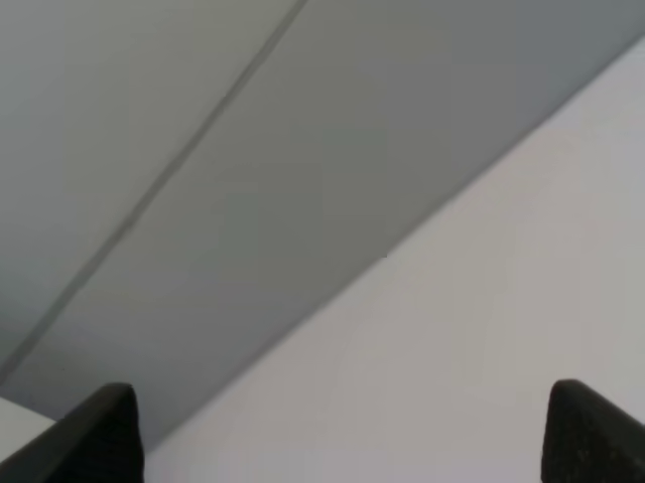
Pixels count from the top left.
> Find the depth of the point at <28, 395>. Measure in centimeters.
80.2
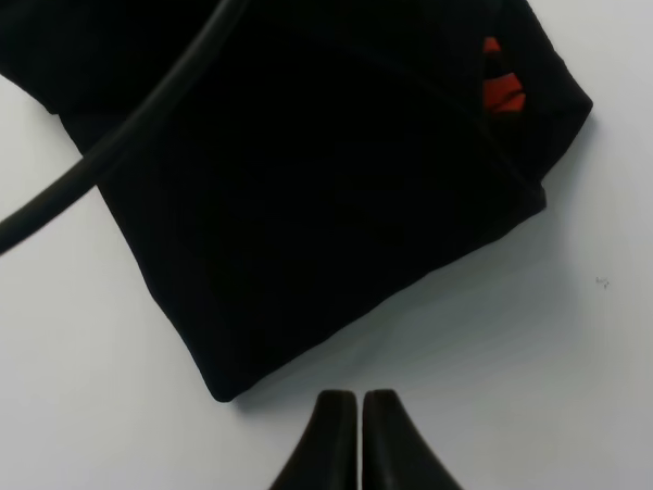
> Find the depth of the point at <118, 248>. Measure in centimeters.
29.3
